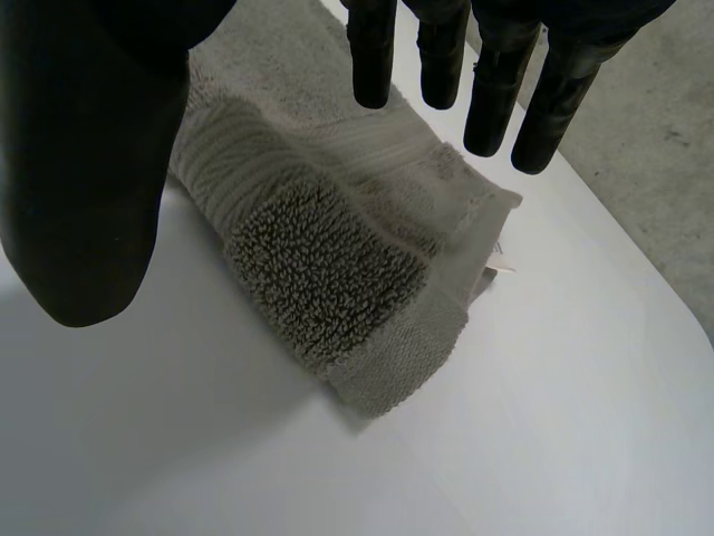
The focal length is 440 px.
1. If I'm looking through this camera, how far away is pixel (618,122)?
21.5 in.
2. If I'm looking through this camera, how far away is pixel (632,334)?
14.7 in.
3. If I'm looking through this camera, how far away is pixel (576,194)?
20.9 in.
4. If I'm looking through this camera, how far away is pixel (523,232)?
14.3 in.
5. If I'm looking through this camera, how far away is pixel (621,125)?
21.5 in.
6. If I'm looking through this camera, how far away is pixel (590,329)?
12.8 in.
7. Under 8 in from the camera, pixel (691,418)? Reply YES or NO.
NO.
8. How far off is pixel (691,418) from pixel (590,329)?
4.9 in.
